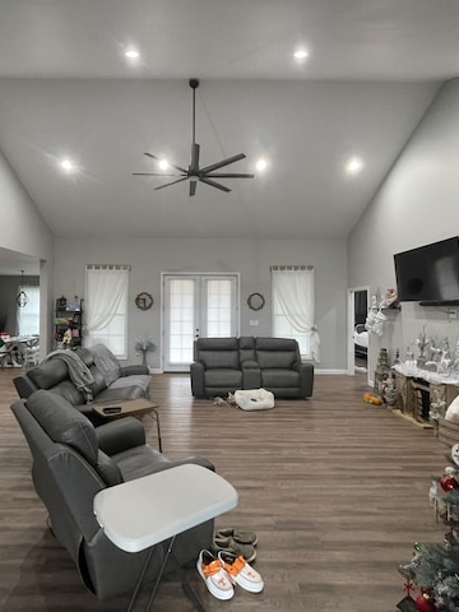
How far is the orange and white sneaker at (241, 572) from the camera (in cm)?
183.5
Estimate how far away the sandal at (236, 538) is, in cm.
210.2
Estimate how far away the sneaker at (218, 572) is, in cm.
179.5
